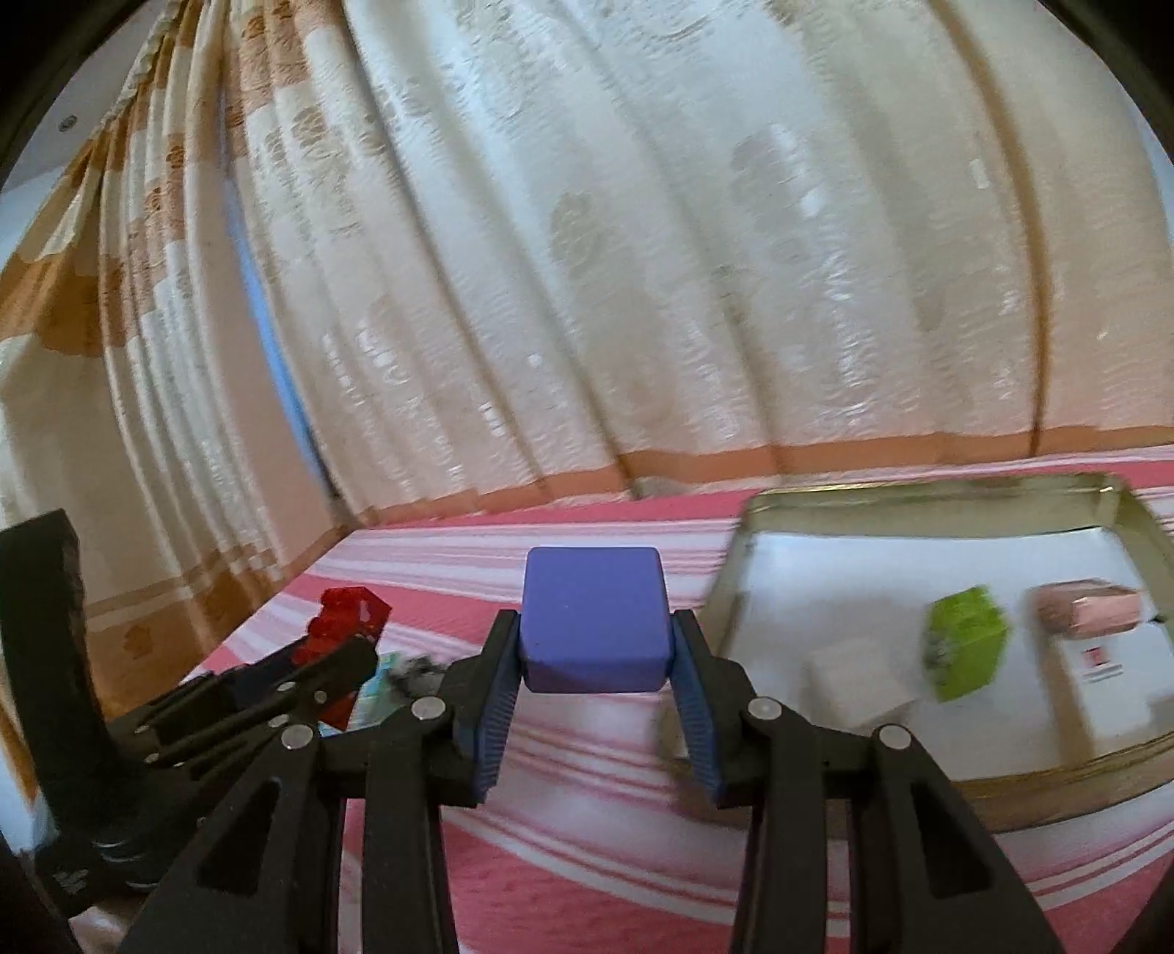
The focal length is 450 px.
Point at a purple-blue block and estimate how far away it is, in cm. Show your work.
Pixel: (596, 630)
Endpoints: (521, 619), (670, 620)
Apparent span = sqrt((670 - 521)^2 + (620 - 619)^2) = 149 px
Actual span ≈ 3.8 cm
Distance from the camera = focal length * actual span / apparent span = 450 * 3.8 / 149 = 11.5 cm
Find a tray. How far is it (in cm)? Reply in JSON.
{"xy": [858, 558], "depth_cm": 25.3}
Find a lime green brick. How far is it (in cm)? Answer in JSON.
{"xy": [968, 630], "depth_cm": 13.5}
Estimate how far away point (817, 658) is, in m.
0.179
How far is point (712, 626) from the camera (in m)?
0.215
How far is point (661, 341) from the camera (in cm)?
36.6
